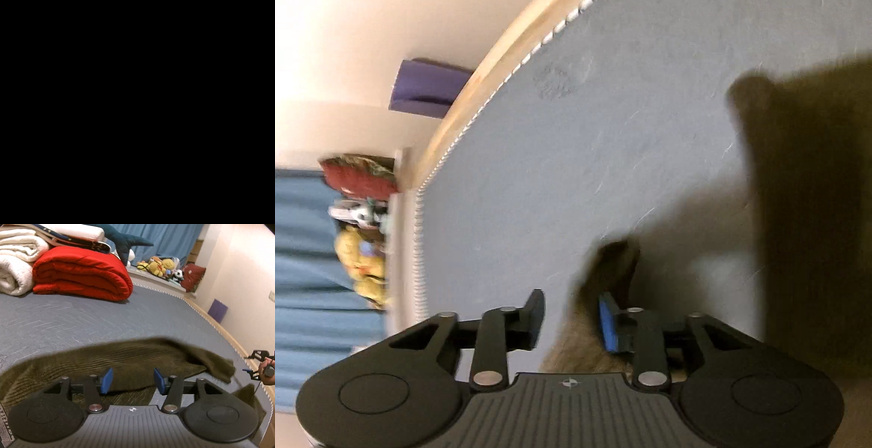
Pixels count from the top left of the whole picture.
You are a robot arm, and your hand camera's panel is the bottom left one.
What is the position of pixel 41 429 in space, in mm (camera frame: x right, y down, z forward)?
(-41, 40, 35)

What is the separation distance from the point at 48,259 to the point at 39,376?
54.1cm

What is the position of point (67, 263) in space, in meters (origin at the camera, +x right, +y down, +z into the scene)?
(-0.313, -0.363, 0.472)

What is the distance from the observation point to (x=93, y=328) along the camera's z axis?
1.518 feet

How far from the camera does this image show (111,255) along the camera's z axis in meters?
0.639

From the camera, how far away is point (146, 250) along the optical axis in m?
1.515

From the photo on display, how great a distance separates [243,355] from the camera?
2.345 ft

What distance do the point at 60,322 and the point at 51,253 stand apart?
0.396 metres

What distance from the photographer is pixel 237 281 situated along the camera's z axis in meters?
1.040

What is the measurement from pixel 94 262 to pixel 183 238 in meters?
1.908

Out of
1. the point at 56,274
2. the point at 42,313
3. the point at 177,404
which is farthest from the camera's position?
the point at 56,274

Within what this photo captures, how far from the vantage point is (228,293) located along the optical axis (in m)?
1.191

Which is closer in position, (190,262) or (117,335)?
(117,335)

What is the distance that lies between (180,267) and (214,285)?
58.5 cm

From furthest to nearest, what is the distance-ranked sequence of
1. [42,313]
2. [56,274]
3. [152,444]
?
[56,274], [42,313], [152,444]

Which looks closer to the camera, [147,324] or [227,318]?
[147,324]

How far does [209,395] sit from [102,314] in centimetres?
55.6

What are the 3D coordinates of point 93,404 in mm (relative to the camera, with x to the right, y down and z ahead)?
(-23, 36, 63)

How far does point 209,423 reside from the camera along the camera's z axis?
43mm

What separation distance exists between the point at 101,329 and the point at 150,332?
0.706 feet

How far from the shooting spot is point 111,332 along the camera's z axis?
0.476 m

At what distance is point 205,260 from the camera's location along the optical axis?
1250mm

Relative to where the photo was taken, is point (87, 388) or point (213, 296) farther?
point (213, 296)
